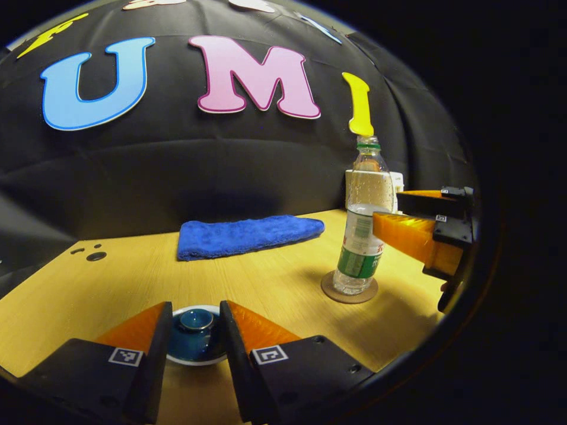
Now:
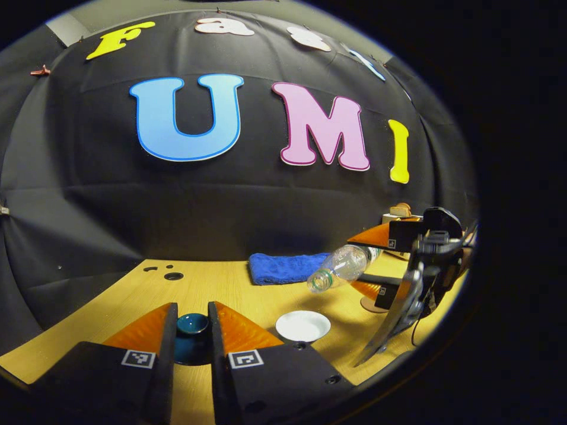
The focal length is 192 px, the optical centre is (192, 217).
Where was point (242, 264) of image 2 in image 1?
[175, 236]
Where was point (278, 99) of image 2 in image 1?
[195, 51]
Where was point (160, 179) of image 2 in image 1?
[67, 153]
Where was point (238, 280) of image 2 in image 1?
[163, 256]
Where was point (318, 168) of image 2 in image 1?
[251, 115]
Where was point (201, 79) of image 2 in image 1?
[109, 48]
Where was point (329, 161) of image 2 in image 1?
[264, 107]
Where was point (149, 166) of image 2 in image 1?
[57, 141]
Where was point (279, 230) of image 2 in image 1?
[210, 193]
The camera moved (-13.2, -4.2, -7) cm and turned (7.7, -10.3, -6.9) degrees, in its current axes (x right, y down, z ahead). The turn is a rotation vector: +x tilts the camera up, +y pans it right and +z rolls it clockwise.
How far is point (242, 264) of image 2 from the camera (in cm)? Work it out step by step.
Same point in image 1: (175, 236)
Lens distortion: too large to triangulate
Depth ≈ 63.6 cm
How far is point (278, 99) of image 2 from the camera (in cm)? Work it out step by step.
Same point in image 1: (195, 51)
Lens distortion: too large to triangulate
Depth ≈ 42.3 cm
